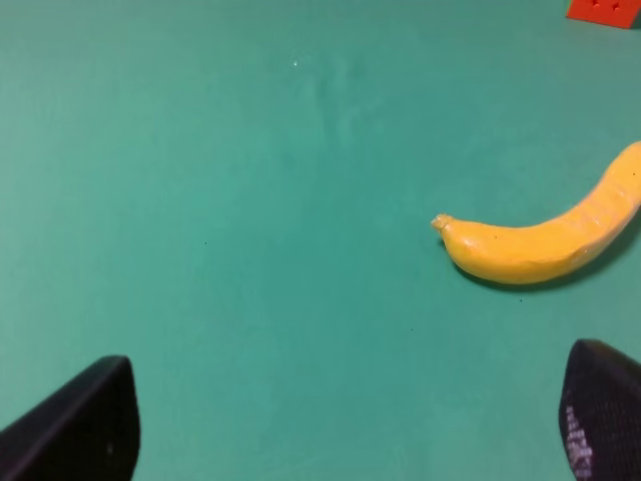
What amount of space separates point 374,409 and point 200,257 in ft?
0.483

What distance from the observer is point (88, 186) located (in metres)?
0.428

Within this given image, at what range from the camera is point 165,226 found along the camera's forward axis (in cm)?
41.2

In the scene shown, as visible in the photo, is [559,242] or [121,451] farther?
[559,242]

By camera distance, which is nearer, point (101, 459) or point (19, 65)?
point (101, 459)

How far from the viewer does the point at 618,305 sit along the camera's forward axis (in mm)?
392

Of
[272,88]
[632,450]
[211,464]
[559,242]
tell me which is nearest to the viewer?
[632,450]

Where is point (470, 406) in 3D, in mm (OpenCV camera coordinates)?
(86, 97, 353)

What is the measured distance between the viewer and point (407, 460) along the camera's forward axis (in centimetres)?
33.6

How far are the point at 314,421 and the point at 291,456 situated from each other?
2.3 centimetres

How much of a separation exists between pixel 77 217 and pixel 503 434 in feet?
0.990

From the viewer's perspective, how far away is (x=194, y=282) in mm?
390

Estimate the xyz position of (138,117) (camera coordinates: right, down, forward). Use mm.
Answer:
(-137, -91, 464)

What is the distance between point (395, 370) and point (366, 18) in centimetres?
32.0

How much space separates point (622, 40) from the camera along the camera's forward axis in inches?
20.79

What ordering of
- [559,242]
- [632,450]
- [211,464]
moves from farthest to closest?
[559,242] > [211,464] > [632,450]

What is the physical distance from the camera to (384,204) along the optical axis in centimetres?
42.6

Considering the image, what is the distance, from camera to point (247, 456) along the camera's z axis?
1.097ft

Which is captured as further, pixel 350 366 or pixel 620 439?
pixel 350 366

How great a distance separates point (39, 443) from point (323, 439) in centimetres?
27.9

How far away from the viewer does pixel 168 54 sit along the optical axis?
0.502m

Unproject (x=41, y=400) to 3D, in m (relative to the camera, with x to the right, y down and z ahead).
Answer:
(-0.157, 0.092, 0.348)

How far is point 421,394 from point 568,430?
0.254 metres
